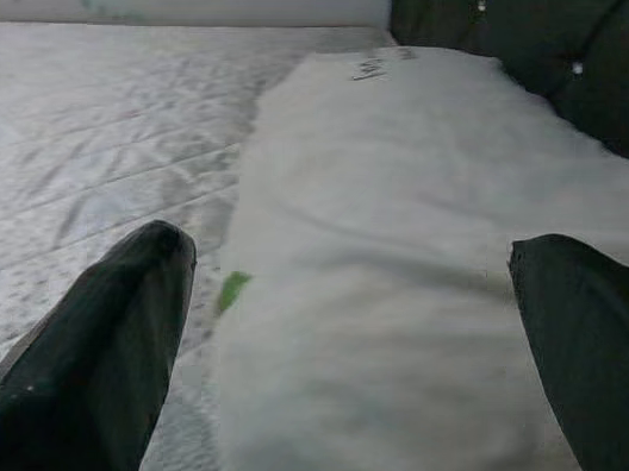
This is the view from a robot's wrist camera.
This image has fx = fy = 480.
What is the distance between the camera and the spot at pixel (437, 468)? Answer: 219 millimetres.
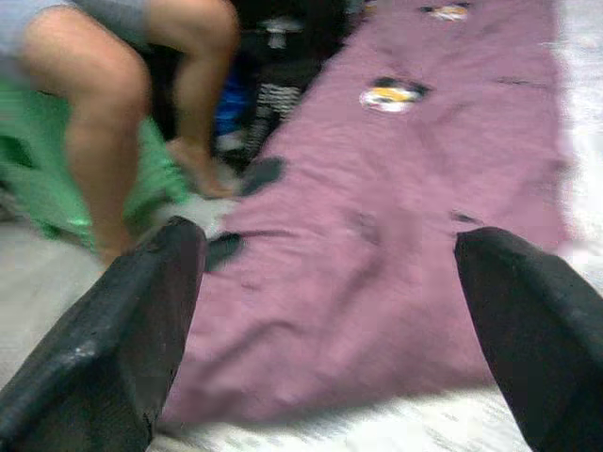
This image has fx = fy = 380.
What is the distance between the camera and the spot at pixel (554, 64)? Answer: 672 millimetres.
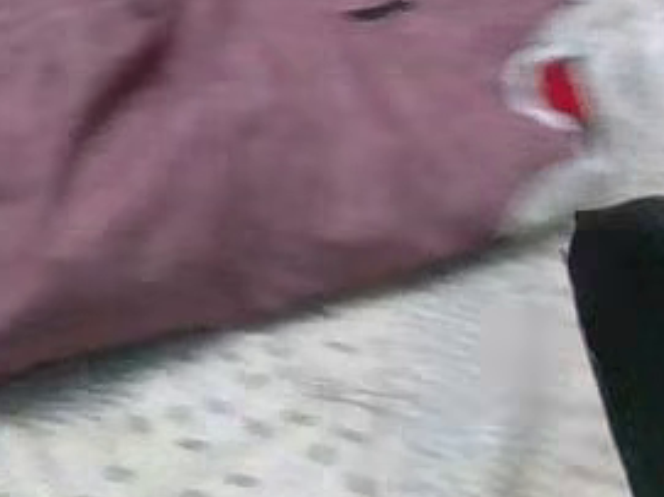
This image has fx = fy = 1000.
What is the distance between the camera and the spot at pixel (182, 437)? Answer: 343 millimetres.
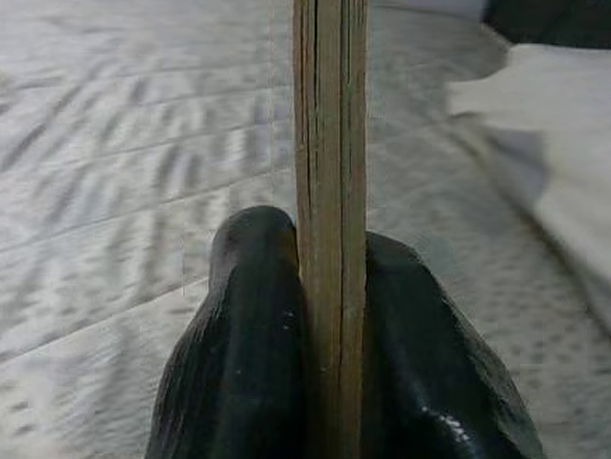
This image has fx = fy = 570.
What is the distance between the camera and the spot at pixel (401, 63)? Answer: 985 millimetres.
